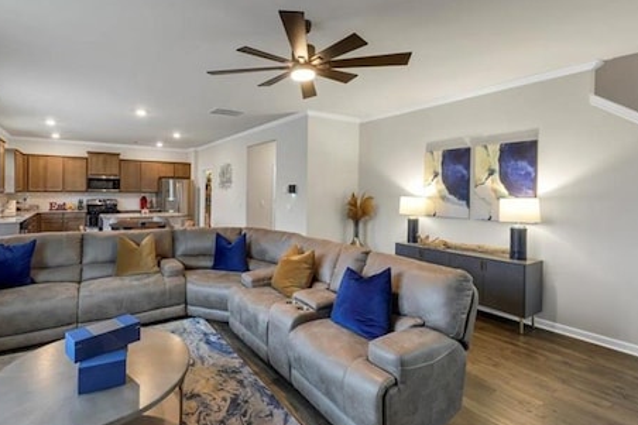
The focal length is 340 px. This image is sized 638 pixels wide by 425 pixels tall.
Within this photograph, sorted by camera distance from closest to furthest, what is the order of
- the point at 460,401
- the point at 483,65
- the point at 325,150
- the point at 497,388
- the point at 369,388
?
the point at 369,388, the point at 460,401, the point at 497,388, the point at 483,65, the point at 325,150

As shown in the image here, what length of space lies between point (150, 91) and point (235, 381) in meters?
3.57

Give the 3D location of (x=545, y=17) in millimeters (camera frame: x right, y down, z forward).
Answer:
(1649, -1458, 2734)

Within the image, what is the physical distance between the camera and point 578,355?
3.44 metres

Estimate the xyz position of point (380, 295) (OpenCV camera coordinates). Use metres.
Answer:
(0.38, 0.56, 2.35)

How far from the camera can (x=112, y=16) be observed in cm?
231

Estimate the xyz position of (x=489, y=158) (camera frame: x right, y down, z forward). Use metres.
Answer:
(1.98, -0.65, 4.35)

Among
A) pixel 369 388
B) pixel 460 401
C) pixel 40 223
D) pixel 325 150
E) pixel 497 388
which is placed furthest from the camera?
pixel 40 223

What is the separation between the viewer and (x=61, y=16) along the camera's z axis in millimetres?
2253

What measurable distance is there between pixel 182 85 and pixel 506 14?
10.7 feet

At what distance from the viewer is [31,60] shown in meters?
2.96

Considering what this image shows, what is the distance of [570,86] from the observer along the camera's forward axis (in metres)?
3.80

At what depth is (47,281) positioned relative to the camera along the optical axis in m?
3.09

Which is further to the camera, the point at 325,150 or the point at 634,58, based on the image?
the point at 325,150

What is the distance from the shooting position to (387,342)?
6.41 feet

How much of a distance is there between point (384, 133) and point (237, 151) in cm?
332

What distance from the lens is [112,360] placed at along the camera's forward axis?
158cm

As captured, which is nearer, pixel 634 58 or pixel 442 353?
pixel 442 353

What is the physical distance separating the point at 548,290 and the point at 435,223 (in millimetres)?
1450

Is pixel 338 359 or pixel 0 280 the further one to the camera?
pixel 0 280

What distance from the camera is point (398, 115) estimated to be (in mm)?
5360

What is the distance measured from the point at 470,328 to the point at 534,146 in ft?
8.76

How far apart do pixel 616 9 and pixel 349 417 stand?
331cm
